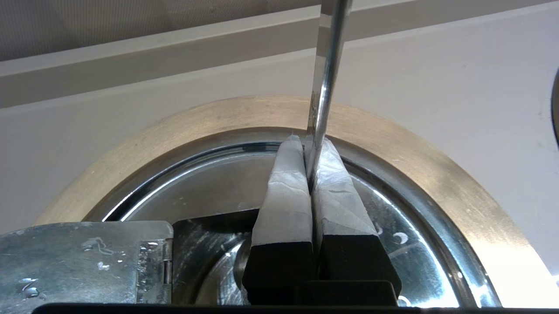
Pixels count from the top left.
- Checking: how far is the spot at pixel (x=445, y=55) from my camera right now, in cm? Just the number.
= 24.1
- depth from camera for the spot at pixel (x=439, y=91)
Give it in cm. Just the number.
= 22.4
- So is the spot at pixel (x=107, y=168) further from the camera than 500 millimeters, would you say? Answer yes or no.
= No.
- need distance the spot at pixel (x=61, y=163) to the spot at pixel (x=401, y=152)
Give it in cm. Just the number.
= 24.9
